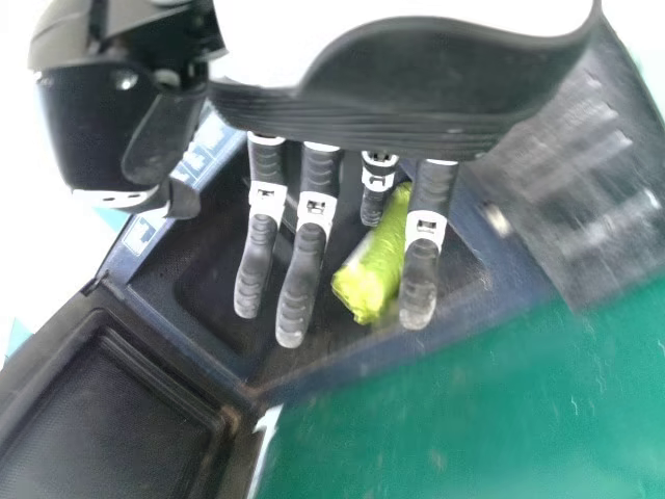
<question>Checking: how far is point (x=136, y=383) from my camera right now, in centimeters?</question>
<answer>~32.8 cm</answer>
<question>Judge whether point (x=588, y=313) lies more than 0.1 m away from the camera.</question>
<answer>Yes</answer>
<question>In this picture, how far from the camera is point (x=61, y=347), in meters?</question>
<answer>~0.280 m</answer>
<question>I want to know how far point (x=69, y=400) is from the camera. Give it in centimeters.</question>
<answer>~26.3 cm</answer>
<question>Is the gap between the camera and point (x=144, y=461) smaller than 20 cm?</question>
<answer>No</answer>
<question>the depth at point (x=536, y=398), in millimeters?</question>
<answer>~209 mm</answer>
